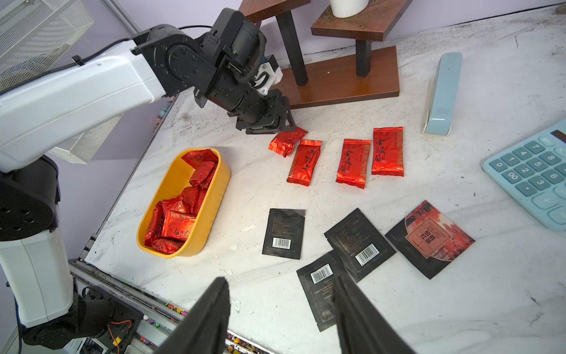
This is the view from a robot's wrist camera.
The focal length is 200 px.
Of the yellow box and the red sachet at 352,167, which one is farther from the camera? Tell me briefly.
That's the yellow box.
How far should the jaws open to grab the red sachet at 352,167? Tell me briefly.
2.0 in
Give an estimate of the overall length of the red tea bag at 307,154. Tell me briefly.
I'd say 4.0 in.
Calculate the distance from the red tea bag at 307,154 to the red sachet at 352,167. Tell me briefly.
About 4.0 in.
